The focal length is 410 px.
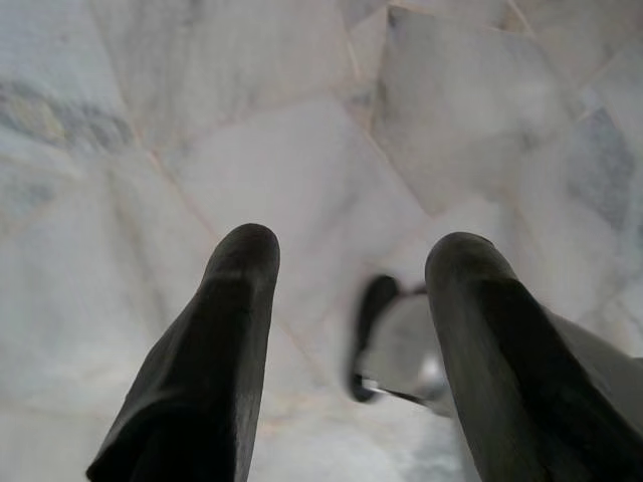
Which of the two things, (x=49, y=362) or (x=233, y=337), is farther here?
(x=49, y=362)

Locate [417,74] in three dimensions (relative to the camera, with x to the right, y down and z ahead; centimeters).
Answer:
(15.0, -27.4, 66.3)

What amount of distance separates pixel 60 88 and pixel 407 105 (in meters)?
0.555

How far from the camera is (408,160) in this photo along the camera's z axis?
664 mm

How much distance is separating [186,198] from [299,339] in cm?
29.1

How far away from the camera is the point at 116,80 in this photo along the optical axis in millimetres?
649

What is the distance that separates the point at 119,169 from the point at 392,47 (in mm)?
481

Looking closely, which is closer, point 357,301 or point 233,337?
point 233,337

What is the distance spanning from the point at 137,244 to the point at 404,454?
55.0cm

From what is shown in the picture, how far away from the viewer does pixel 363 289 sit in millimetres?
663

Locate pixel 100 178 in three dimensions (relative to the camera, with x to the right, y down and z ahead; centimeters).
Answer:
(-35.7, -10.4, 65.0)

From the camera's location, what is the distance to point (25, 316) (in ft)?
2.154

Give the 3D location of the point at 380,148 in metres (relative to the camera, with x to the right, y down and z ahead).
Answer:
(0.090, -0.154, 0.663)

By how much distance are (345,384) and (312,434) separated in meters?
0.098

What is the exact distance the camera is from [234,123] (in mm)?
654

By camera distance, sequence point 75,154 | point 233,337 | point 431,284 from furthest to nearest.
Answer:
1. point 75,154
2. point 431,284
3. point 233,337

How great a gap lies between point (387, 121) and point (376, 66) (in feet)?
0.295

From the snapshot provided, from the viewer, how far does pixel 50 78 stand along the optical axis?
0.647 meters

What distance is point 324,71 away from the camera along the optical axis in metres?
0.659

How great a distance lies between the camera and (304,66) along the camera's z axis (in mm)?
658

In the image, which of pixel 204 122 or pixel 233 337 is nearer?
pixel 233 337

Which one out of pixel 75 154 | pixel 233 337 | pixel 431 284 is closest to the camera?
pixel 233 337

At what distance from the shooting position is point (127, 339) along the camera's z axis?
0.659m
